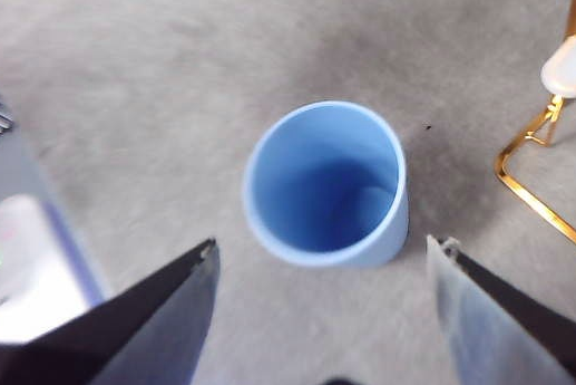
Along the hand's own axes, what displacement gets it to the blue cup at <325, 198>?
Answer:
Left: 0.2 inches; down: 2.9 inches; forward: 7.2 inches.
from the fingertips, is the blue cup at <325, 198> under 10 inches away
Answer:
Yep.
